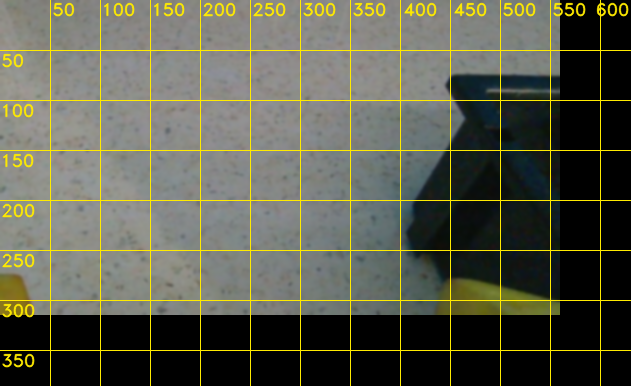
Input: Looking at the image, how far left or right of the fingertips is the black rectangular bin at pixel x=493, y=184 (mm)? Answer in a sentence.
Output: With respect to the gripper tips, the lateral displacement of the black rectangular bin at pixel x=493, y=184 is 95 millimeters to the right.
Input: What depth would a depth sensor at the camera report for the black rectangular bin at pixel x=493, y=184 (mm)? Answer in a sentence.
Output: From the lens, the black rectangular bin at pixel x=493, y=184 is about 148 millimeters away.
